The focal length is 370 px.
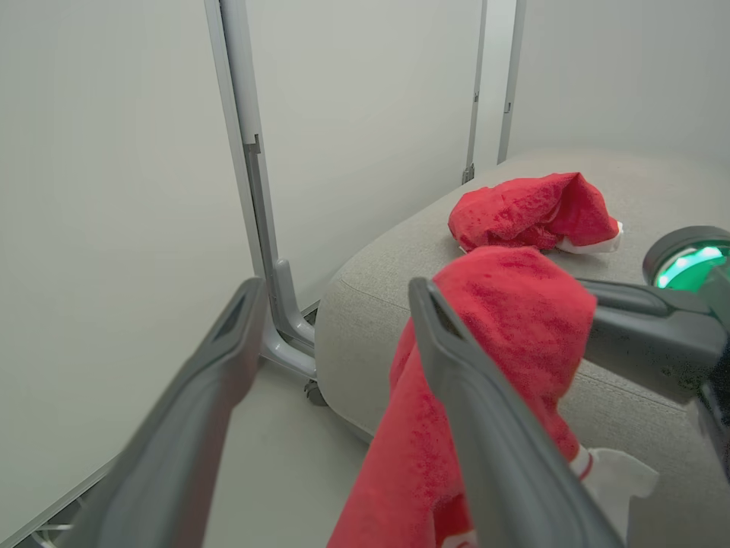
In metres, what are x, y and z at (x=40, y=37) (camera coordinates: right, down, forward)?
(-0.353, -0.257, 0.365)

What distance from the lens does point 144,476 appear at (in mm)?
53

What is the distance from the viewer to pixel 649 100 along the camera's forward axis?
103.7 centimetres

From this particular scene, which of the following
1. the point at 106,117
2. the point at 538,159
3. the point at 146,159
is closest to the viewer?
the point at 106,117

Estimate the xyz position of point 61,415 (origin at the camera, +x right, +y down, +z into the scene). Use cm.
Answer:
(-41.5, 19.5, 48.3)

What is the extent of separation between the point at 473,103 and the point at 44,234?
139.1 centimetres

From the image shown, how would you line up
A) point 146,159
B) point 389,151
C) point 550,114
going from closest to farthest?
point 146,159 < point 389,151 < point 550,114

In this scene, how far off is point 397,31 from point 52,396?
1.01 metres

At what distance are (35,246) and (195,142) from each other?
0.25 metres

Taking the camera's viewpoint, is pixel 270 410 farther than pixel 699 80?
No

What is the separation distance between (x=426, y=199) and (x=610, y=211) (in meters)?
0.74

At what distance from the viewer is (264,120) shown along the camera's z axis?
25.50 inches

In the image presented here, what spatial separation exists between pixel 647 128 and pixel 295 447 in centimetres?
125.8

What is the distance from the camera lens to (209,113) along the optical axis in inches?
21.79

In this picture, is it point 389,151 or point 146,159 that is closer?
point 146,159

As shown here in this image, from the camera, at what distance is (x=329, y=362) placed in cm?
54.9

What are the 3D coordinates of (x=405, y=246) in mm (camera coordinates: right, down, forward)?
(60, -41, 554)

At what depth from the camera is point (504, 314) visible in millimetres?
125

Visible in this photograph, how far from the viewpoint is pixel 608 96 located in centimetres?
110.8

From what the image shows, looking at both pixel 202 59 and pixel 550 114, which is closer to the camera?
pixel 202 59

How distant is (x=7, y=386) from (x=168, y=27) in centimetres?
50.2

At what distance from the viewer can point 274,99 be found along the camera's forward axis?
654mm

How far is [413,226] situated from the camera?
2.042ft
